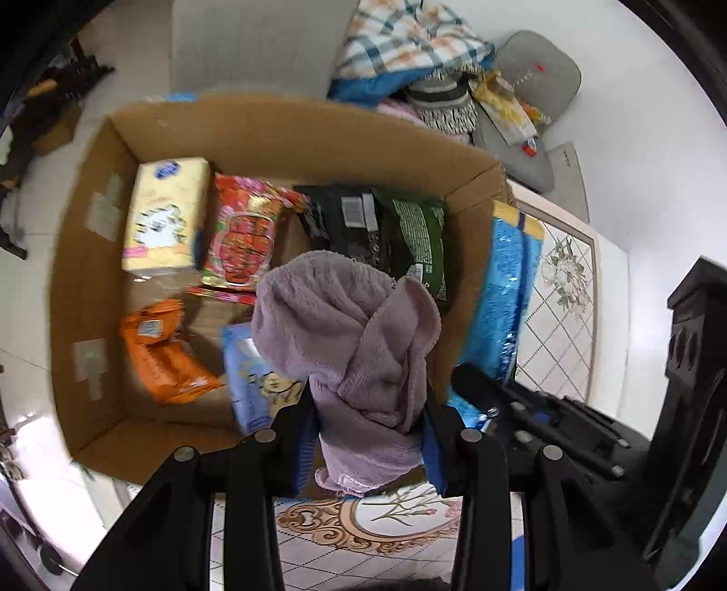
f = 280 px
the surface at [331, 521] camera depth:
25.6 centimetres.
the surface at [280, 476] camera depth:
6.3 centimetres.
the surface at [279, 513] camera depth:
23.7 centimetres.
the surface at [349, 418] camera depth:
9.0 centimetres.
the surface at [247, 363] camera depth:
19.8 centimetres.
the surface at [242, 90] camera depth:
46.9 centimetres.
